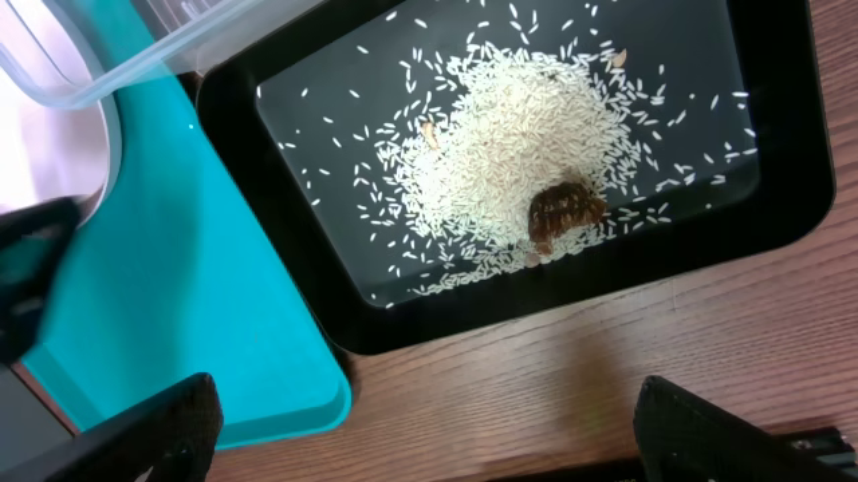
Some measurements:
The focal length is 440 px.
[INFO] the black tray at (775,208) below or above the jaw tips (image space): Above.
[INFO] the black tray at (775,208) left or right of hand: Right.
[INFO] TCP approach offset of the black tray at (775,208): 13.2 cm.
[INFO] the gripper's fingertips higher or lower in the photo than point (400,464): Higher.
